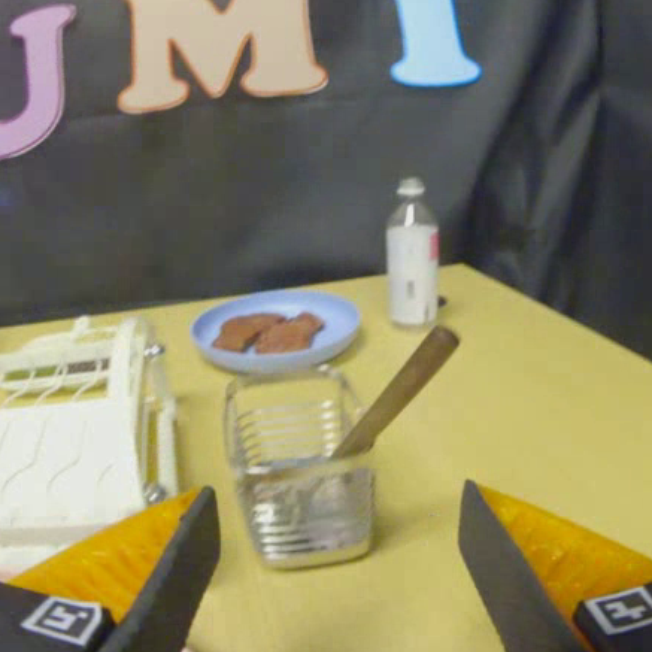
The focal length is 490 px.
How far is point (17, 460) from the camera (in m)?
0.320
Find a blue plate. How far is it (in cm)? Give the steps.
Location: (282, 302)
Edge pixels: (195, 340), (358, 322)
Span in the image = √((358 - 195)² + (340 - 322)²) = 164 px
Actual span ≈ 18.9 cm
Depth = focal length · actual span / span in the image = 490 · 18.9 / 164 = 56.5 cm
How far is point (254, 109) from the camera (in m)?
0.723
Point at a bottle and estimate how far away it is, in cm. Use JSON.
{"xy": [409, 227], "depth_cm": 52.6}
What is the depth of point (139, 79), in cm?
65.4
